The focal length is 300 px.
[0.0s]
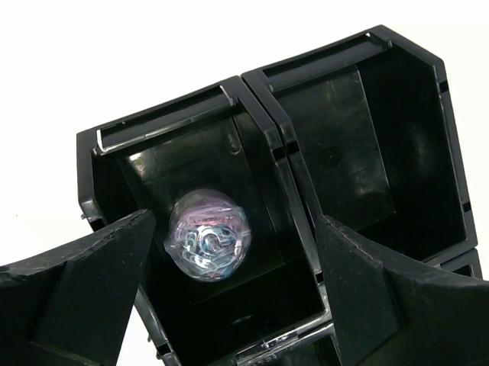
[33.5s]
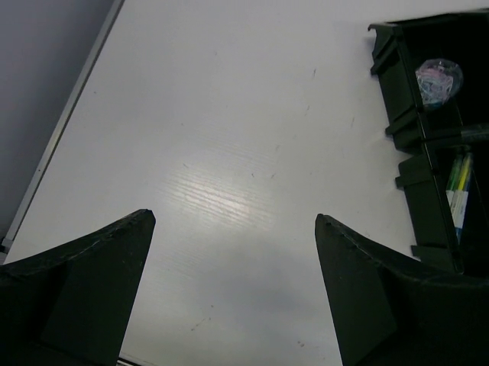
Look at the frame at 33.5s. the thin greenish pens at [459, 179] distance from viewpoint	15 inches
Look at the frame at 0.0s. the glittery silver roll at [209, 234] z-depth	8 inches
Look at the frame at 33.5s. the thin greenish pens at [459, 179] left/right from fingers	11 inches to the right
